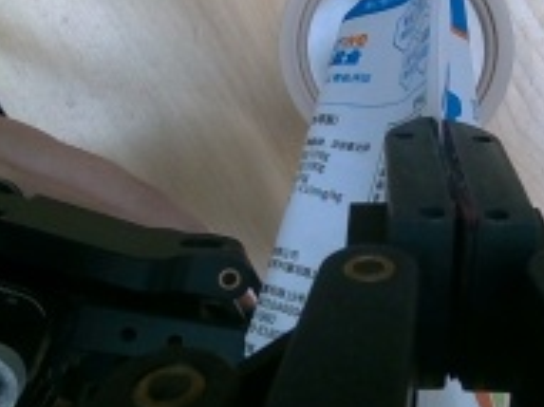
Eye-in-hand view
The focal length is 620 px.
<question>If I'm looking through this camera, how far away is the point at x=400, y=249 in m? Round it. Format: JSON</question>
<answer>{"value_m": 0.08}</answer>
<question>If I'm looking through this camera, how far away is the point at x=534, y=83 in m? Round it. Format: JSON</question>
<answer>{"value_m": 0.28}</answer>
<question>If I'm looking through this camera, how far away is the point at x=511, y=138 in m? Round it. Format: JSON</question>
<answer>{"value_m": 0.29}</answer>
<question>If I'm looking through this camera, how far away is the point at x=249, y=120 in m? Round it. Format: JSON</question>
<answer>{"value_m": 0.30}</answer>
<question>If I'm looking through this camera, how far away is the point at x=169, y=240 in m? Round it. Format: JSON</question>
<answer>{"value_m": 0.15}</answer>
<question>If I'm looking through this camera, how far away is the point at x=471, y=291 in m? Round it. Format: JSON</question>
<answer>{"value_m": 0.08}</answer>
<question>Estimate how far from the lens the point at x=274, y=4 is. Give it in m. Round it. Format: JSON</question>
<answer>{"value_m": 0.29}</answer>
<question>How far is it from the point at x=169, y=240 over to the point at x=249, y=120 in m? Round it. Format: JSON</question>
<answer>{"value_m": 0.16}</answer>
